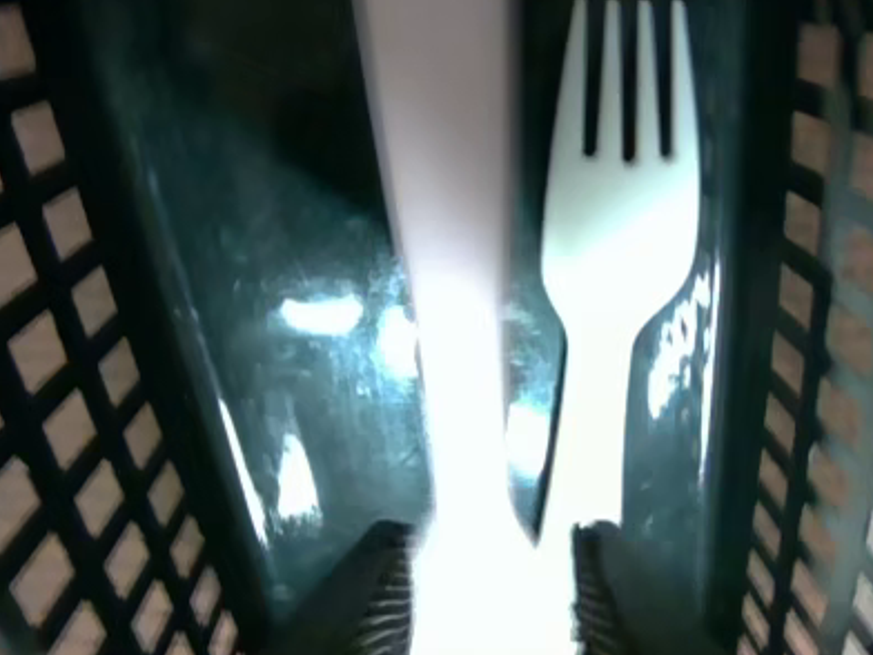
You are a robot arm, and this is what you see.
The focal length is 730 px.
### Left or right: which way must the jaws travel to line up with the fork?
Right.

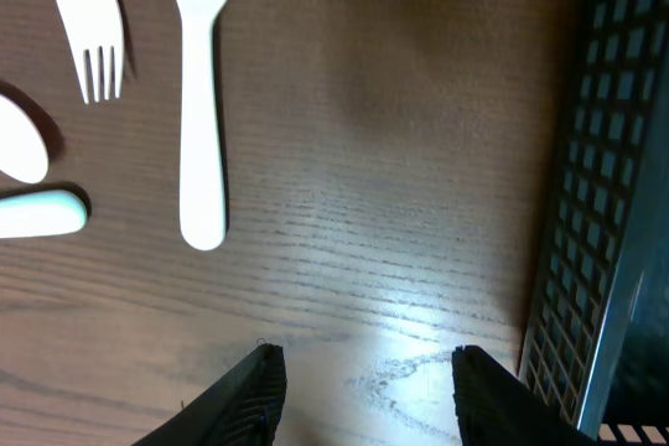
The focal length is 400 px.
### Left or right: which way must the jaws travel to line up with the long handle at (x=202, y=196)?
Left.

